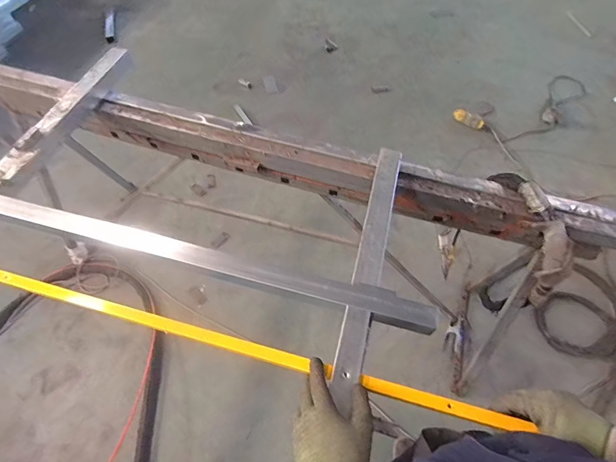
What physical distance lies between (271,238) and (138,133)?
779mm

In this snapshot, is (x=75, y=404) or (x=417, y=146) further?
(x=417, y=146)

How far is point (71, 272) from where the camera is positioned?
1.502 m

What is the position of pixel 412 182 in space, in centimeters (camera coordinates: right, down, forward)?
(25.4, -11.8, 85.3)

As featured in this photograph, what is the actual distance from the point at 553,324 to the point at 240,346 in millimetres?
1427

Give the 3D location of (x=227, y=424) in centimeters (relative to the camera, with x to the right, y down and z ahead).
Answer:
(-28.8, 69.1, 124.8)

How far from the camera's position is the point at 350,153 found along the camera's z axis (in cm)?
93.8

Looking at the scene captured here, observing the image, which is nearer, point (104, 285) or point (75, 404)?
point (75, 404)

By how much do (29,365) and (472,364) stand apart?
160.5 centimetres

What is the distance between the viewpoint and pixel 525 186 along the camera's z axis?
2.650 ft

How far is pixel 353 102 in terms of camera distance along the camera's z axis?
2219 mm

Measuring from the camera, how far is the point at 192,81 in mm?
2430

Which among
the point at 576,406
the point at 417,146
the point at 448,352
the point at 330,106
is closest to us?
the point at 576,406

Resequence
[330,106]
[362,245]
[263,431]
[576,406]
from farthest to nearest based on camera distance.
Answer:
[330,106] → [263,431] → [362,245] → [576,406]

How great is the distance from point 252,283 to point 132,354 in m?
1.008

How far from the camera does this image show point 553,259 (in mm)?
795

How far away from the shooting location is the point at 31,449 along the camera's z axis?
118.9 cm

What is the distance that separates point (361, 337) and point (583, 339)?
1.356 metres

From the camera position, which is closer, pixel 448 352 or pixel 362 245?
pixel 362 245

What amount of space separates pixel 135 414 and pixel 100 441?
4.90 inches

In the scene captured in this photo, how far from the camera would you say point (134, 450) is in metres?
1.167

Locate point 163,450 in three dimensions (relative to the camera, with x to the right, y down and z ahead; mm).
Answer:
(-491, 745, 1184)

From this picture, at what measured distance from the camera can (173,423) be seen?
48.38 inches
